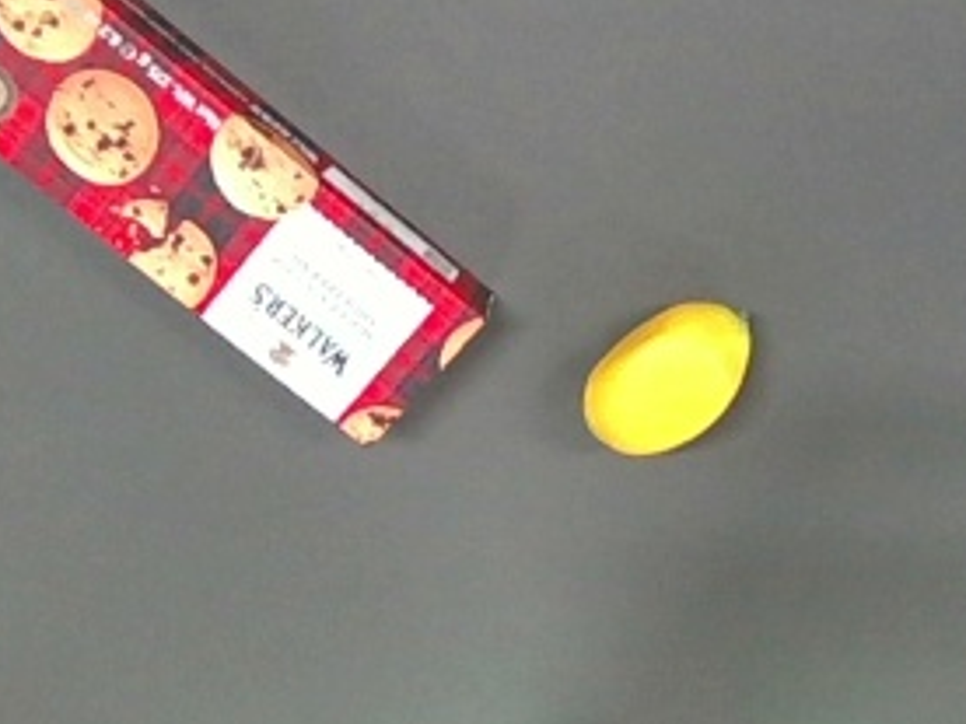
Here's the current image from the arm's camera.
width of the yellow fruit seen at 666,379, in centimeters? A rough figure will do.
It's about 5 centimeters across.

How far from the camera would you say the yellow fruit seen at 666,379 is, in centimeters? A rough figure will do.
I'd say 58 centimeters.

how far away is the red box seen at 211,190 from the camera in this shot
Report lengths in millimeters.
Its depth is about 562 millimeters.

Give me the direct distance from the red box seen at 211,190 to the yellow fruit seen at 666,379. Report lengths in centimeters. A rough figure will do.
About 21 centimeters.

